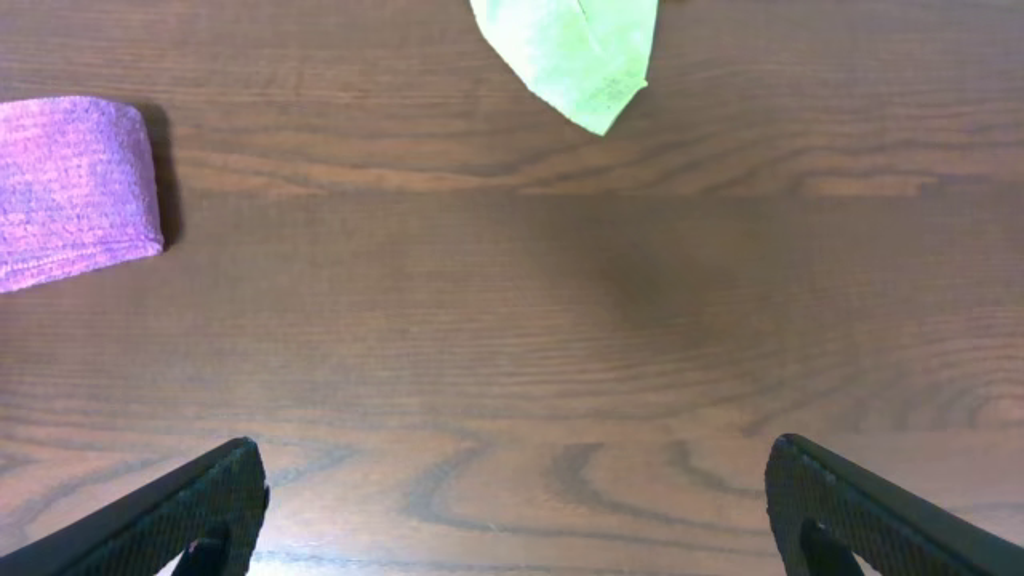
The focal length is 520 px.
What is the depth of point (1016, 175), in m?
0.426
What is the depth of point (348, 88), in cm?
40.3
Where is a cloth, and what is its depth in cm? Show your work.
Pixel: (80, 213)
Opposite edges: (64, 98), (82, 270)
Size in the image = √((82 - 64)² + (270 - 98)²) = 173 px
Physical size ≈ 11.1 cm
Distance from the camera = focal length × physical size / size in the image = 520 × 11.1 / 173 = 33.4 cm
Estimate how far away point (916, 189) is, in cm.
41.5
